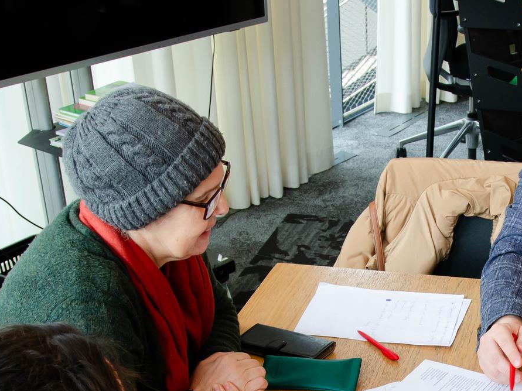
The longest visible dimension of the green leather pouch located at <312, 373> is 15 cm.
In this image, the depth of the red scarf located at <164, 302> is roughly 204 cm.
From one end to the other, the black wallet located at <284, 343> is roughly 16 cm.
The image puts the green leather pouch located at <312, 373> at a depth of 204 cm.
